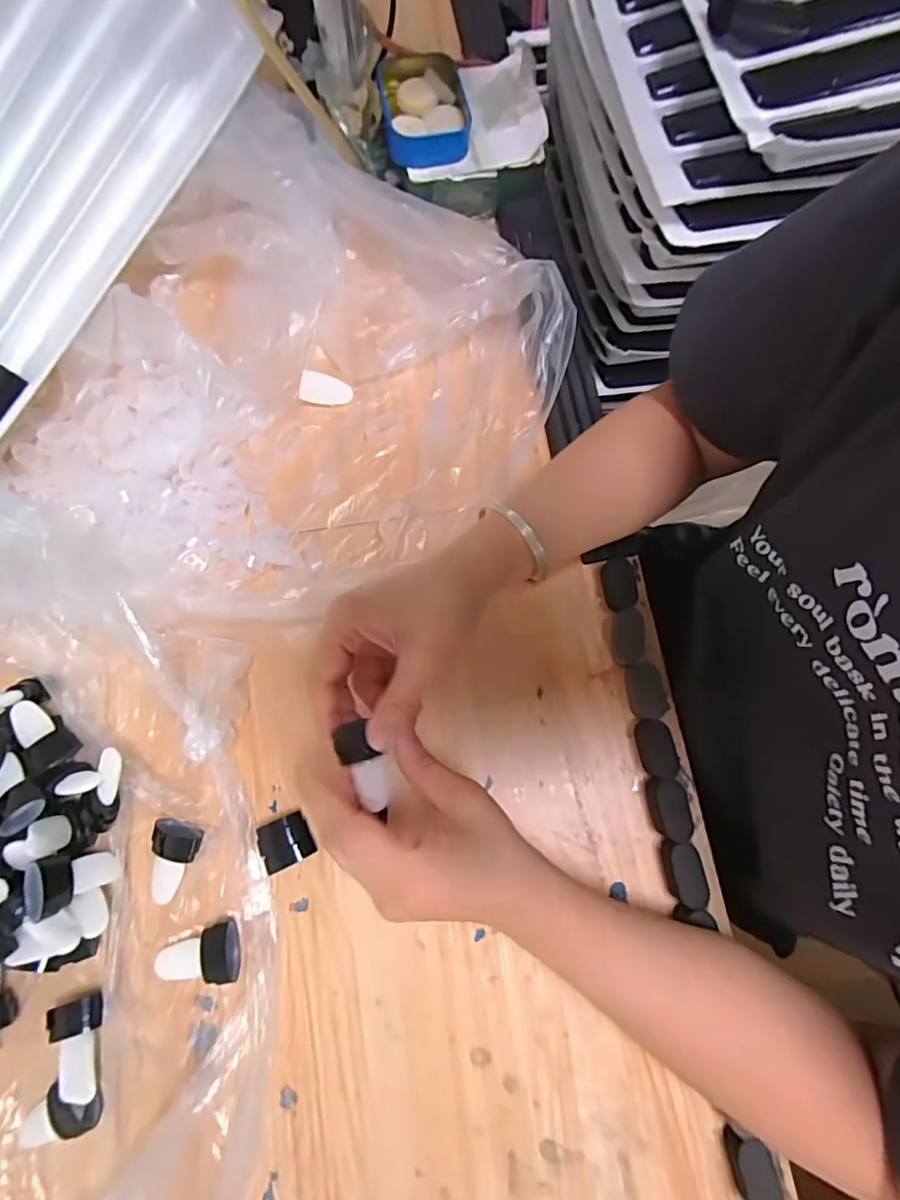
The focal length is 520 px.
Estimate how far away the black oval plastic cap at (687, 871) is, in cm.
32.1
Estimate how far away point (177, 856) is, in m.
0.33
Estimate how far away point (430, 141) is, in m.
0.42
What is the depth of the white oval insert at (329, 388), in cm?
42.6
